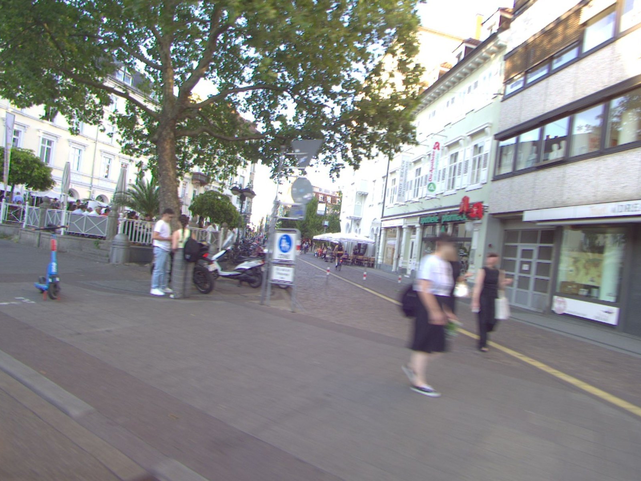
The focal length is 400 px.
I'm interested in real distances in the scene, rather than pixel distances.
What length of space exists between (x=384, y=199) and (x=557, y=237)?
1932 centimetres

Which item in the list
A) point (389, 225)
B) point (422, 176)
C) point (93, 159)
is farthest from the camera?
point (93, 159)

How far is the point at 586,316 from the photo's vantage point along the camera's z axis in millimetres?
11632

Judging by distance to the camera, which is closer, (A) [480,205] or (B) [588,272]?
(B) [588,272]

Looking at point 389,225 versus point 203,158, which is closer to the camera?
point 203,158

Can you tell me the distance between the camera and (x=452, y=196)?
68.4ft

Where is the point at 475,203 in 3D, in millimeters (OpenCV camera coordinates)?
(7433, -1727, 18528)

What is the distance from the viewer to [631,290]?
10361 millimetres

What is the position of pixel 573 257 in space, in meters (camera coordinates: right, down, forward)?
(8.63, 0.57, 12.95)

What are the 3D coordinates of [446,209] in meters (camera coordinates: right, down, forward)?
(6.80, -1.60, 21.04)

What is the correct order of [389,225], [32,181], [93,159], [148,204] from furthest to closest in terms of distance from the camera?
[93,159] → [389,225] → [148,204] → [32,181]

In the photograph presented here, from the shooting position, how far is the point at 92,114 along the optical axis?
16.1m

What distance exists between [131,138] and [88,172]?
29042 millimetres

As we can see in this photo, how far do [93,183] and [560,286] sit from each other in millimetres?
44786

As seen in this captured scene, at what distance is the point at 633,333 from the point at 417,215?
1518 centimetres

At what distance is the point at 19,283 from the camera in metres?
8.06

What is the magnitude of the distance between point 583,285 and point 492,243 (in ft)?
15.6

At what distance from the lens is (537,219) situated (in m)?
12.7

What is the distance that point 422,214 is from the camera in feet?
78.6

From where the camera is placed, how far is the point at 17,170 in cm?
1919

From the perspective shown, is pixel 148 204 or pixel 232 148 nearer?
pixel 232 148

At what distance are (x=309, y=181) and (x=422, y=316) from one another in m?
4.91

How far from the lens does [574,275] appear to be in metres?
12.8
